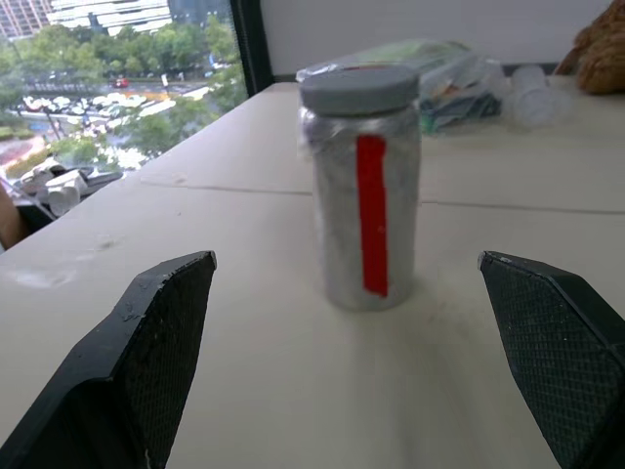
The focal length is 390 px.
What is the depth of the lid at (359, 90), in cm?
14.7
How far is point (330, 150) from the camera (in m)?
0.148
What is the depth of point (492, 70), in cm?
34.4
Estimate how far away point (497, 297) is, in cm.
9.3
